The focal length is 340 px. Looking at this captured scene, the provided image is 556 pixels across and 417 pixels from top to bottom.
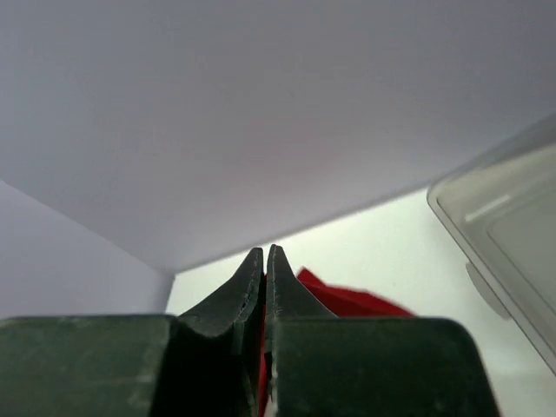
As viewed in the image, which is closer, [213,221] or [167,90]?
[167,90]

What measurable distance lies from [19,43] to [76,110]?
4.77 inches

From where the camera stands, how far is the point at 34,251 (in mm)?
769

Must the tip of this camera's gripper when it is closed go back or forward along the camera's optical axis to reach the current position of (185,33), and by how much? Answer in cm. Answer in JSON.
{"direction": "forward", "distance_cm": 34.3}

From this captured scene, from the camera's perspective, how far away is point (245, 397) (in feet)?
0.229

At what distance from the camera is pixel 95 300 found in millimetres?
852

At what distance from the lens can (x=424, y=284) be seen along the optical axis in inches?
23.23

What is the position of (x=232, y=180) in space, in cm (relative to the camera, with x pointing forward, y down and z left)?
(72.4, -6.4, 10.0)

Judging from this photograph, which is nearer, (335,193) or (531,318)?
(531,318)

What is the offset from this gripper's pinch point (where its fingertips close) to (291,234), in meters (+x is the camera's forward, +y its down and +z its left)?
(0.700, 0.040, -0.034)

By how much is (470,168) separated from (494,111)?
0.340 feet

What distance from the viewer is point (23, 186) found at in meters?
0.764

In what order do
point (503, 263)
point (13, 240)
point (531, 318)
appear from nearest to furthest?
point (531, 318) < point (503, 263) < point (13, 240)

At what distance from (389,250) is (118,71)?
1.877 ft

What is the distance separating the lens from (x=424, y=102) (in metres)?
0.566

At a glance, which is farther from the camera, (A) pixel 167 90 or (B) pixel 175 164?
(B) pixel 175 164

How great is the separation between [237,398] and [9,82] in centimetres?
71.5

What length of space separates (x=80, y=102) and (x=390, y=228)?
2.045ft

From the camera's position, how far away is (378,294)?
2.055 feet

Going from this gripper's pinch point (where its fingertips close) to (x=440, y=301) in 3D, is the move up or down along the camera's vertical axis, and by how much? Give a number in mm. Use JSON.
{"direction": "down", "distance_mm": 129}

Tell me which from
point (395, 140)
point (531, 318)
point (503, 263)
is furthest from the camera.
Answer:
point (395, 140)

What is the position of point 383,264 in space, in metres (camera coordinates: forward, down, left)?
(0.657, 0.103, -0.199)

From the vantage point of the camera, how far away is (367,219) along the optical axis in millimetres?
744

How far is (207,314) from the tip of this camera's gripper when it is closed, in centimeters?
7.2

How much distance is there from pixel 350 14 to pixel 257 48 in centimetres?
13.9

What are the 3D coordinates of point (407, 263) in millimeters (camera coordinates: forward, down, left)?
(630, 97, -236)

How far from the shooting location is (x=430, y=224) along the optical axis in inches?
25.64
